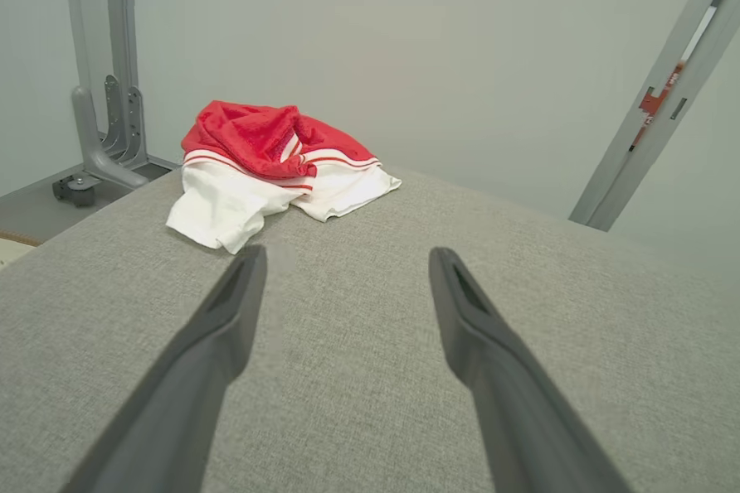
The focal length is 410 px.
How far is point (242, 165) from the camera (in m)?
0.361
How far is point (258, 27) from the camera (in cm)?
76.8
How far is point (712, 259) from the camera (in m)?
0.696
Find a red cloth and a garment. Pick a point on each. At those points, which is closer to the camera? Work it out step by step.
Red cloth: pixel (245, 132), depth ≈ 39.3 cm
Garment: pixel (285, 173), depth ≈ 34.9 cm
Comparison: 34.9 < 39.3
Closer: garment
